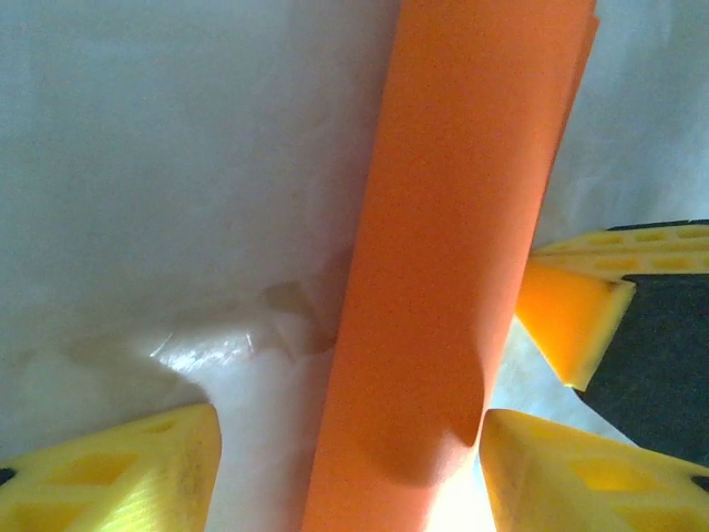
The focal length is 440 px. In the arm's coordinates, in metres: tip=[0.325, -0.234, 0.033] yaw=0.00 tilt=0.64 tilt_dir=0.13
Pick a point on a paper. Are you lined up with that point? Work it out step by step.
Paper: at (455, 244)
Spot straight below the gripper: (322, 401)
Gap right in the picture ≈ 0.022 m
Gap up in the picture ≈ 0.039 m
Picture right, in the arm's axes = (cos(yaw), sin(yaw)) = (cos(0.00), sin(0.00)) = (1.000, 0.000)
Picture up, in the arm's axes = (-sin(yaw), cos(yaw)) = (0.000, 1.000)
Move = gap right * picture right + gap up * picture up = 0.022 * (1.000, 0.000) + 0.039 * (0.000, 1.000) = (0.022, 0.039) m
Goal = tip + move = (0.325, -0.234) + (0.022, 0.039) = (0.347, -0.195) m
Distance to move = sqrt(0.022^2 + 0.039^2) = 0.045 m
Lined up (within 0.02 m)? 0.045 >= 0.02, so no
